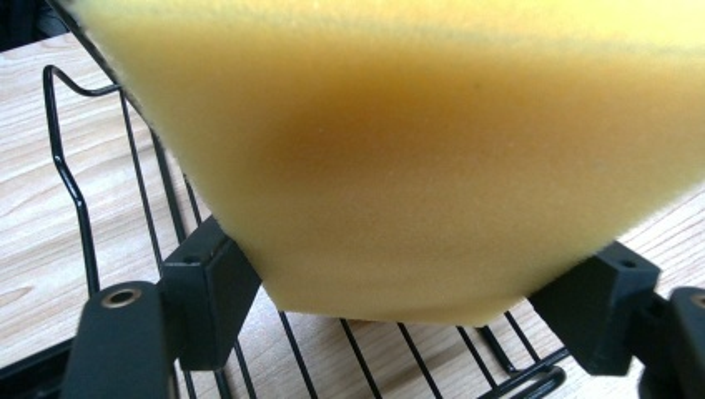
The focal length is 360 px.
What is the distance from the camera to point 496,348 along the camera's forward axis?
0.147 metres

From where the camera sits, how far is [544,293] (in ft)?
0.283

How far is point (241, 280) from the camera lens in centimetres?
8.1

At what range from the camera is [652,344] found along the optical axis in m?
0.064

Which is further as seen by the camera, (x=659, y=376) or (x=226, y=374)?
(x=226, y=374)

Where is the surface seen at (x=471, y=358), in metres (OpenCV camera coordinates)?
(0.049, 0.065, 0.148)

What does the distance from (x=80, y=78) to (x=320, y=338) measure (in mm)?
221

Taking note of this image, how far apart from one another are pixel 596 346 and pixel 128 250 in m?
0.187

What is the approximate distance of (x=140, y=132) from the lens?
205 mm

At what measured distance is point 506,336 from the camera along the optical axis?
0.492 feet

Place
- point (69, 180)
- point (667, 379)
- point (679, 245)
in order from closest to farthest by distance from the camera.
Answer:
point (667, 379)
point (69, 180)
point (679, 245)

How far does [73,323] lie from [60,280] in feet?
0.076

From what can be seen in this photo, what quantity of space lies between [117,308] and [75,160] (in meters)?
0.182

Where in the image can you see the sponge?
(399,150)

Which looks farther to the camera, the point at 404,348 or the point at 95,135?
the point at 95,135

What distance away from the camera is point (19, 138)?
0.206 meters

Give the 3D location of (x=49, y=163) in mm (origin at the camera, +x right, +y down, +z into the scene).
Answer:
(-167, -20, 197)

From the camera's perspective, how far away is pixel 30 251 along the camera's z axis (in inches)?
6.84
